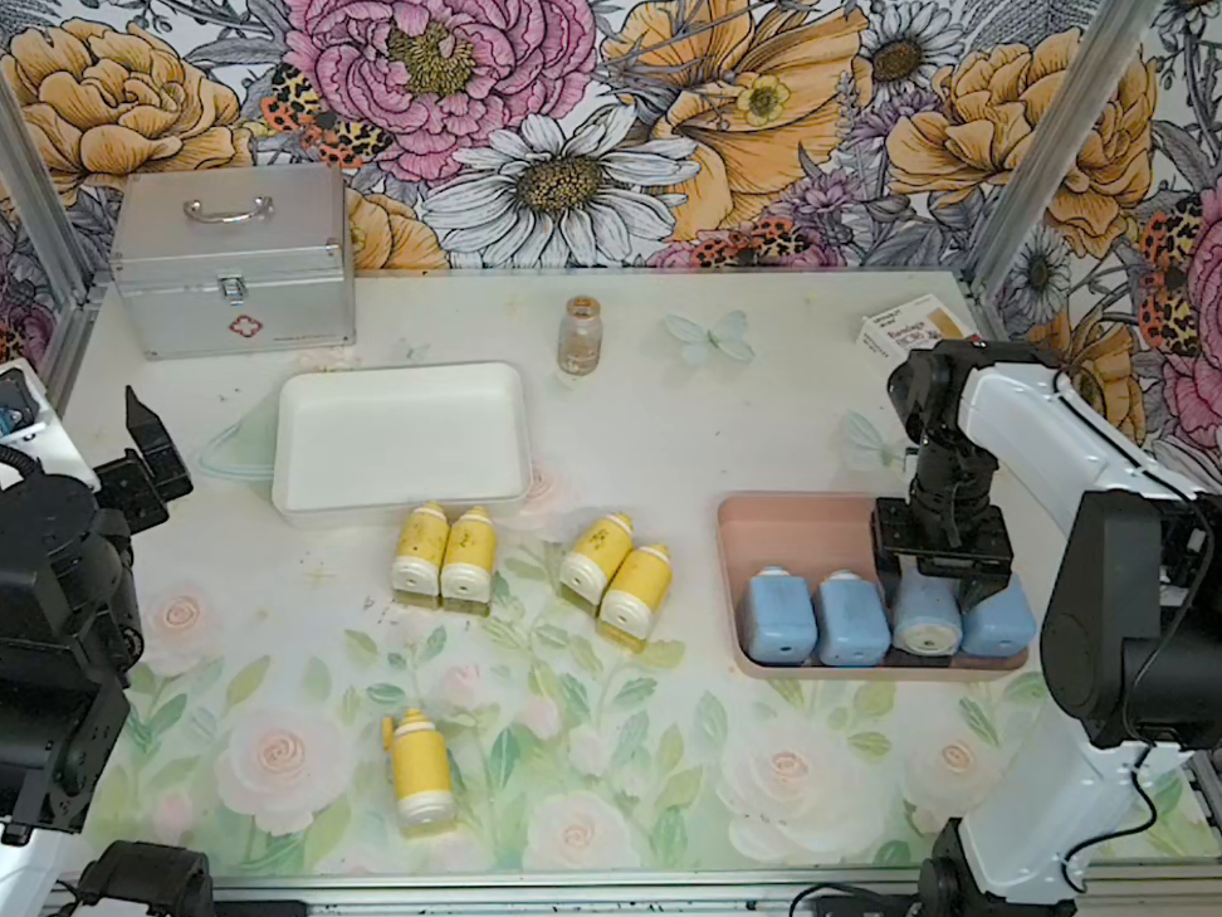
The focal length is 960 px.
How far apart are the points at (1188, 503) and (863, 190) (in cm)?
72.9
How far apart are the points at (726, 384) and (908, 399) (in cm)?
33.0
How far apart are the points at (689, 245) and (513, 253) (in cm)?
23.1
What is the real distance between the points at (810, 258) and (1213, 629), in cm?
81.8
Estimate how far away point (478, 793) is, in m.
0.838
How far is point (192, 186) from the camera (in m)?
1.150
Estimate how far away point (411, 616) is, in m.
0.941
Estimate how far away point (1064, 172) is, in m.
1.111
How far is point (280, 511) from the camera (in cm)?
98.0
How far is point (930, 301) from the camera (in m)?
1.155
